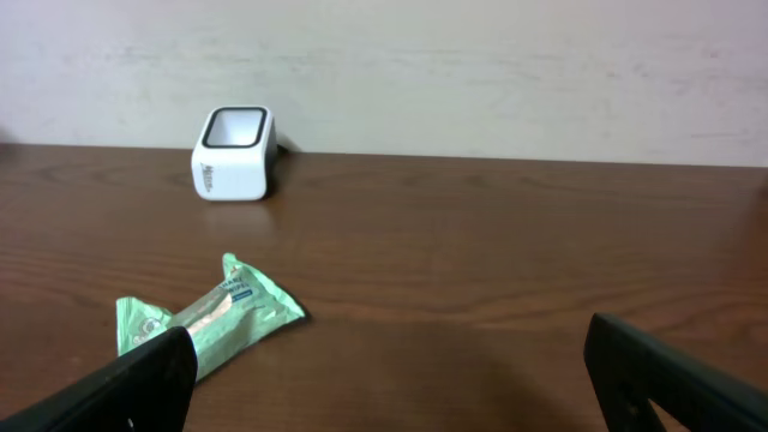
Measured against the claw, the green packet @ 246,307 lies left.
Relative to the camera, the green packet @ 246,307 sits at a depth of 0.275 m.
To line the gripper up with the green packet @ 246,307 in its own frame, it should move 0.096 m left and 0.103 m down.
